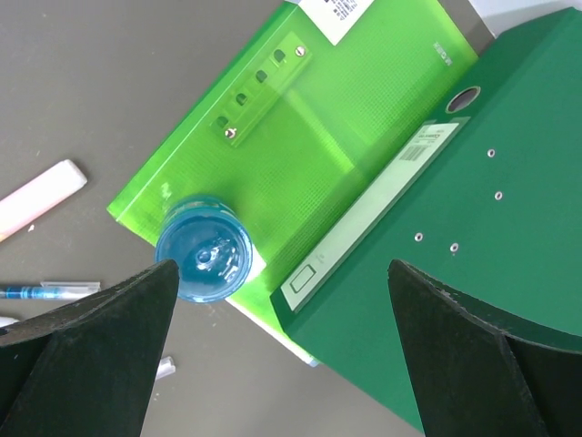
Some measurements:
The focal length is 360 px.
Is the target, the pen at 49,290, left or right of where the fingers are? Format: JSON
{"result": "left"}

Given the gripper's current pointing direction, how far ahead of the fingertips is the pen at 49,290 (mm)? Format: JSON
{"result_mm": 60}

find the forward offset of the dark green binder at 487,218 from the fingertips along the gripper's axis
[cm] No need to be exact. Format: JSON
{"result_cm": 10}

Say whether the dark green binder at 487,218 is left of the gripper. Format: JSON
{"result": false}

